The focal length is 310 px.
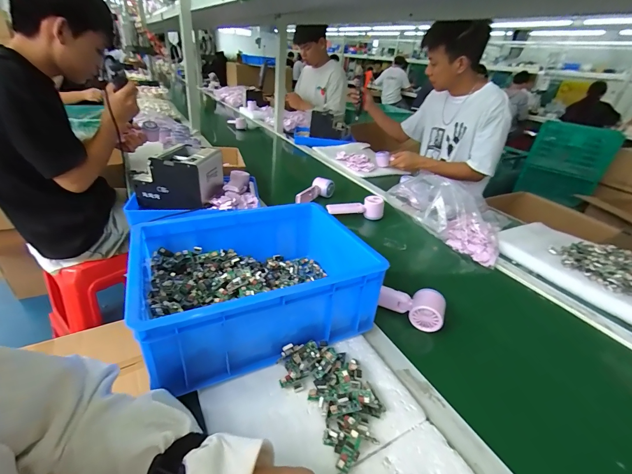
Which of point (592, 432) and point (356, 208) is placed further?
point (356, 208)

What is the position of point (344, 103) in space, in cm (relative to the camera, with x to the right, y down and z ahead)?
(20.0, -93.6, 214.4)

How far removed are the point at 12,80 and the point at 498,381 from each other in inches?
51.76

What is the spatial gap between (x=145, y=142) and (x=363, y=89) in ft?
3.125

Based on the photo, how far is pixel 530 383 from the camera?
0.689m

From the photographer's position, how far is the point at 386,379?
0.430 m

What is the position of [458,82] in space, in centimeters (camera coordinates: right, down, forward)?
(55.0, -59.5, 118.0)

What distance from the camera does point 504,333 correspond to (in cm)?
73.8

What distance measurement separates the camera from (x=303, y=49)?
1.956m

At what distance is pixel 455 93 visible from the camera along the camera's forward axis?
122.4 centimetres

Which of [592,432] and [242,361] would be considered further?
[592,432]

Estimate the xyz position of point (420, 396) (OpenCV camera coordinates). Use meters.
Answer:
(0.144, 0.220, 0.423)

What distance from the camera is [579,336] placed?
65.2 centimetres

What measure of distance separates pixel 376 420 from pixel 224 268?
1.086 ft

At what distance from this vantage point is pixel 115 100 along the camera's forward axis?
33.25 inches

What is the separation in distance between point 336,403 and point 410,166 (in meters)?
1.063

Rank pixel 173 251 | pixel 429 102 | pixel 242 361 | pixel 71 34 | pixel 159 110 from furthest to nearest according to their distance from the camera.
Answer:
1. pixel 159 110
2. pixel 429 102
3. pixel 71 34
4. pixel 173 251
5. pixel 242 361

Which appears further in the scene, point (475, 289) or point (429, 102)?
point (429, 102)

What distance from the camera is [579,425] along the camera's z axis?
0.614m

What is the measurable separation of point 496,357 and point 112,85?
1226 mm

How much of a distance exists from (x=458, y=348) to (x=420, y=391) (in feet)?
1.373

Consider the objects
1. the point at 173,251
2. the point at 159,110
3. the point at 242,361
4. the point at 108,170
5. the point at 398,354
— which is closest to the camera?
the point at 242,361

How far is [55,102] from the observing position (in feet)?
2.420
